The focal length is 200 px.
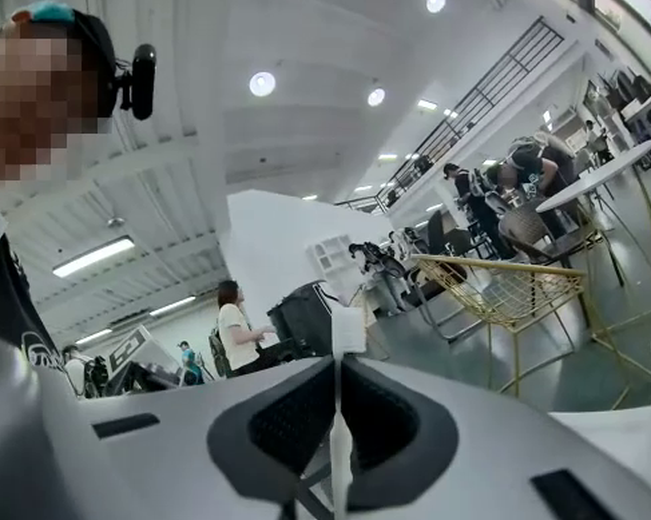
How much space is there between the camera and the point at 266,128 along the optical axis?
16.132ft

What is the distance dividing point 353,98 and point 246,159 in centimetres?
367.7

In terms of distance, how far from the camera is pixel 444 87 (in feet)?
15.543

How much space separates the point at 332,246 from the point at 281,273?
126.7 cm

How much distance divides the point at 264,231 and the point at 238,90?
3.371m

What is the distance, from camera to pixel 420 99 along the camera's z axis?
17.630 ft

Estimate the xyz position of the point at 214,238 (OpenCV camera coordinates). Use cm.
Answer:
(-188.0, -35.5, 321.7)

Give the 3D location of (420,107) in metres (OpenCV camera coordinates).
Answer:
(3.321, -5.503, 5.746)

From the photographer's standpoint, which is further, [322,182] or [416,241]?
[322,182]

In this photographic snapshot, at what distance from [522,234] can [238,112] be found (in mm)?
5738

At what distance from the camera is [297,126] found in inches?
205.87

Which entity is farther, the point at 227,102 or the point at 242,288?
the point at 227,102

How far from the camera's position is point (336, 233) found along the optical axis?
4.302 m

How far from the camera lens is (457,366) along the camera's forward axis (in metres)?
1.035

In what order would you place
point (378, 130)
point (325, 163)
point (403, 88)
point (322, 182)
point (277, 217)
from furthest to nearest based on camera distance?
1. point (322, 182)
2. point (325, 163)
3. point (378, 130)
4. point (403, 88)
5. point (277, 217)

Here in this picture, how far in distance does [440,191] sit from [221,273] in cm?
636.8

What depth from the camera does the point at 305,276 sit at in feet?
11.474

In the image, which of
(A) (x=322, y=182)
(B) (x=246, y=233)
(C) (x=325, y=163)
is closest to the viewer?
(B) (x=246, y=233)

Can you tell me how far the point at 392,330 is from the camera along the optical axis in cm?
255.2

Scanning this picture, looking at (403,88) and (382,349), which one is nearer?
(382,349)

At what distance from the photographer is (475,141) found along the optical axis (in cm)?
393.6

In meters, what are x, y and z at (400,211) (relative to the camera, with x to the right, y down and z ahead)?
(2.671, -1.732, 6.825)

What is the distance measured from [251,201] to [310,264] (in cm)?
168.2
